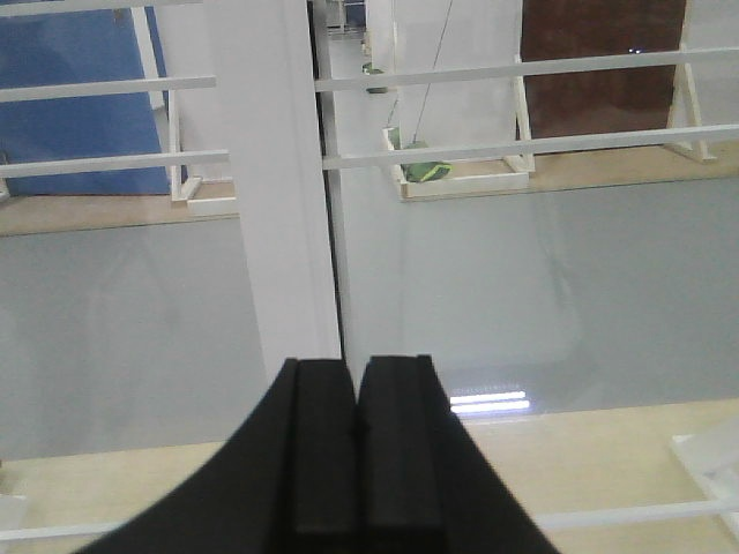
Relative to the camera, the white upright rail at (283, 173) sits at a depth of 47.8 cm.
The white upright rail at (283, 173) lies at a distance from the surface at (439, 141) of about 14.5 cm.
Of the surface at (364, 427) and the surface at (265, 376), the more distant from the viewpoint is the surface at (265, 376).
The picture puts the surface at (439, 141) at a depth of 51.4 cm.
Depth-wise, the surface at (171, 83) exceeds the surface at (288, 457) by 44.3 cm.
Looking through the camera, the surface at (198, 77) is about 52.7 cm away.
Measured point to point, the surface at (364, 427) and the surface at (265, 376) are 52.0 cm apart.
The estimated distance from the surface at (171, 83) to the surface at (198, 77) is 2.5 cm.
